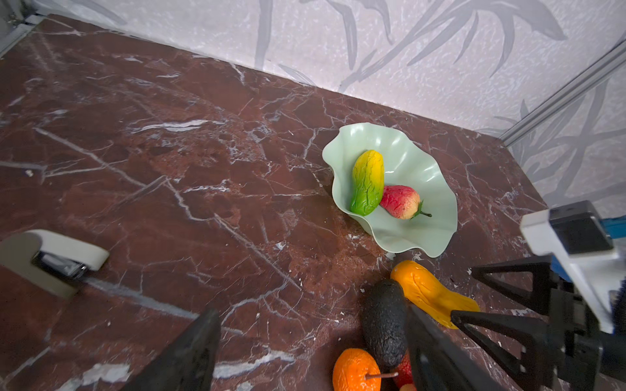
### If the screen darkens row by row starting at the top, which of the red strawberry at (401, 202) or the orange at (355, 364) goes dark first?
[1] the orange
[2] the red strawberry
[2]

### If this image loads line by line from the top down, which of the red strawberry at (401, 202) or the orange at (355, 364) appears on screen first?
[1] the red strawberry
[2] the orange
[1]

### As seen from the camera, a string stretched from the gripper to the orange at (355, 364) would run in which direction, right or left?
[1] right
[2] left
[1]

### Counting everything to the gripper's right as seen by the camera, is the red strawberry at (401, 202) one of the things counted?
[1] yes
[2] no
[1]

